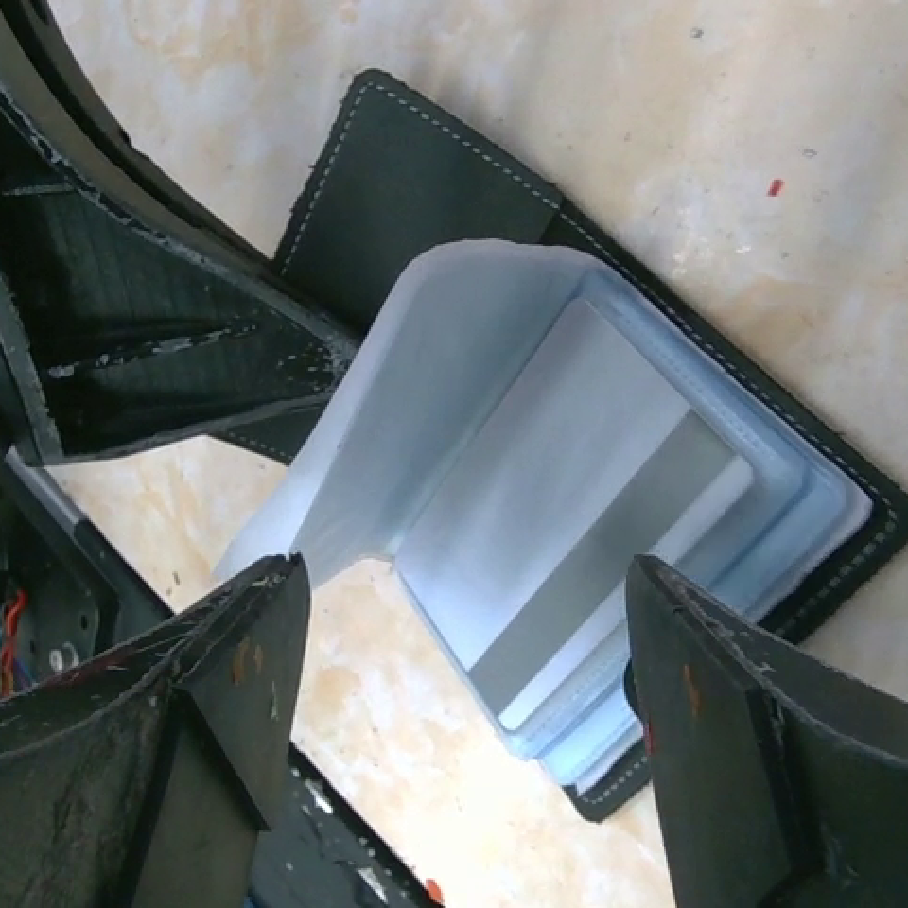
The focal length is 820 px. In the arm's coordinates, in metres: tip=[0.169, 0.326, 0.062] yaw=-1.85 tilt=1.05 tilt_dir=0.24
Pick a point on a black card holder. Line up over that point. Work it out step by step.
Black card holder: pixel (419, 188)
Going straight down, the gripper lands at: (562, 555)
Gap right in the image ~ -0.039 m
Gap up in the image ~ 0.085 m
Image right, in the arm's axes = (cos(yaw), sin(yaw)) = (cos(-1.85), sin(-1.85)) = (-0.276, -0.961)
Image up, in the arm's axes = (-sin(yaw), cos(yaw)) = (0.961, -0.276)
Move = gap right * image right + gap up * image up = -0.039 * (-0.276, -0.961) + 0.085 * (0.961, -0.276) = (0.092, 0.014) m
Target = tip + move = (0.169, 0.326) + (0.092, 0.014) = (0.261, 0.340) m
Length of the move = sqrt(0.092**2 + 0.014**2) = 0.093 m
Lined up to begin with (within 0.02 m)? 0.093 >= 0.02, so no
